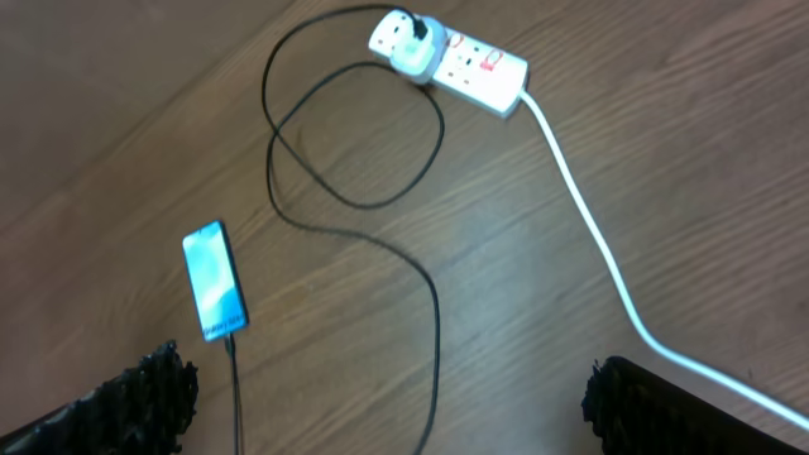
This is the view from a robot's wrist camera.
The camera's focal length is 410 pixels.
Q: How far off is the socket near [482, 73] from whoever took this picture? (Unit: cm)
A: Approximately 47.2 cm.
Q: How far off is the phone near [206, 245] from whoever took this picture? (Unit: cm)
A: Approximately 58.7 cm.
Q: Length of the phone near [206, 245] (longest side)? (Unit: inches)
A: Maybe 6.2 in.
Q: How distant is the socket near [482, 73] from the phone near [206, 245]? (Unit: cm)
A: About 44.0 cm.
